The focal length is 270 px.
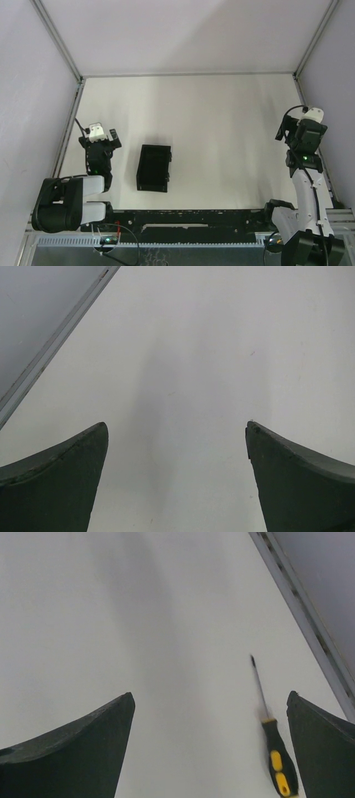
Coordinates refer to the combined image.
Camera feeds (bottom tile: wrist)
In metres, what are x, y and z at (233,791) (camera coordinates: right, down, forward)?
(0.060, 0.135, 0.279)

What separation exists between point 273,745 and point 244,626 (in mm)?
143

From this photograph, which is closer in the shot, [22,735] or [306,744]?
[306,744]

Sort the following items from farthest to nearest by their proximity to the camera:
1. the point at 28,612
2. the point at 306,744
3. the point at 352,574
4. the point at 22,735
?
the point at 28,612 → the point at 22,735 → the point at 352,574 → the point at 306,744

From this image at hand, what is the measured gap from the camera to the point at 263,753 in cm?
28.5

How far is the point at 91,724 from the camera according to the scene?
0.102m

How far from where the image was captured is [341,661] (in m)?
0.346

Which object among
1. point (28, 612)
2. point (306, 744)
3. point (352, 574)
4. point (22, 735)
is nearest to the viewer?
point (306, 744)

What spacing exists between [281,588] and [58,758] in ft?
1.148

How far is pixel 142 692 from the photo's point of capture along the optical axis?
313 millimetres

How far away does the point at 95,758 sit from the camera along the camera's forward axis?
0.339ft

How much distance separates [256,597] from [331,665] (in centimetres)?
14.1

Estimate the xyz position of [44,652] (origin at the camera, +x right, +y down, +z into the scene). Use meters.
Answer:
(-0.153, -0.014, 0.334)

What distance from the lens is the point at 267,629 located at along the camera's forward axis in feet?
1.048

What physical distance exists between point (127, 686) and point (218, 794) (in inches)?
6.05

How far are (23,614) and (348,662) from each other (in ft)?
1.365

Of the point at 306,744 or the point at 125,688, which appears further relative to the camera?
the point at 125,688

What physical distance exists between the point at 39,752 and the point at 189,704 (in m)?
0.235

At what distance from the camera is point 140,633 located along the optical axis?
331 mm

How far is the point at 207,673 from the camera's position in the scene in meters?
0.312

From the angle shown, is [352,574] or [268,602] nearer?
[352,574]

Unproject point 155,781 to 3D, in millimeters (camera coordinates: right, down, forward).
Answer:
(-23, 124, 290)

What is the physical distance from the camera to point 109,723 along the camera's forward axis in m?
0.117
